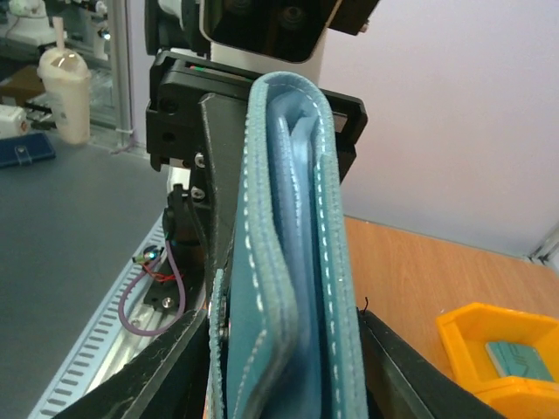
depth separation pixel (194, 380) to pixel (155, 294): 16 in
depth separation pixel (479, 337) to pixel (74, 14): 38 in
depth separation pixel (204, 381) to pixel (500, 112): 22 in
